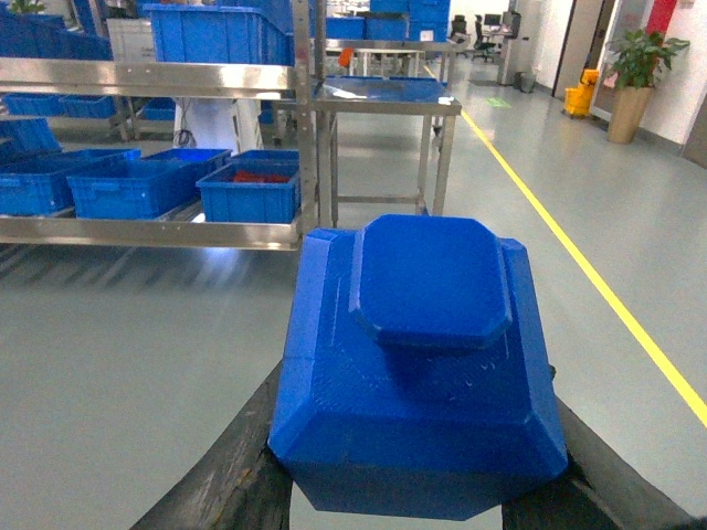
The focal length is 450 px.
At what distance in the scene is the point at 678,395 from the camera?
1486 millimetres

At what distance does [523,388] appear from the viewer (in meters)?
0.07

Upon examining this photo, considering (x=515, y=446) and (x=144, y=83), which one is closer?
(x=515, y=446)

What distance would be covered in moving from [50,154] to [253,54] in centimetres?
159.9

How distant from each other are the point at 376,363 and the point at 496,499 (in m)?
0.03

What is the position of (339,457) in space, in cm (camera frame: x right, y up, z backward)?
(-0.4, -2.8, -6.8)

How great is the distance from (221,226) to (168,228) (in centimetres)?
20.1

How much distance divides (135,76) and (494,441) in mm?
1653

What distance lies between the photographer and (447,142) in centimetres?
170.4

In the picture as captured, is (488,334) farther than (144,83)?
No

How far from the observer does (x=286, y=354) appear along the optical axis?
7.1cm

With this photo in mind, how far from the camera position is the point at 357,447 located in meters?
0.07

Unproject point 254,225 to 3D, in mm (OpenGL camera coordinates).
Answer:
(-406, 187, -1670)

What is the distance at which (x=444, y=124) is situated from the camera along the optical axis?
5.496 feet

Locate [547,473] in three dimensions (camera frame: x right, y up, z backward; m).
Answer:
(0.028, -0.030, -0.067)

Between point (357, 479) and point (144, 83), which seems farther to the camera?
point (144, 83)

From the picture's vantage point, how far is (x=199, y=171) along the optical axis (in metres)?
2.08

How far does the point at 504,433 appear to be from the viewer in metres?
0.06

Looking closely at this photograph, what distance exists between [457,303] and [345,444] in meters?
0.03

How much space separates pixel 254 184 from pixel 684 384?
165.7cm

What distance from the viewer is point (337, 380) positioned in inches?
2.58
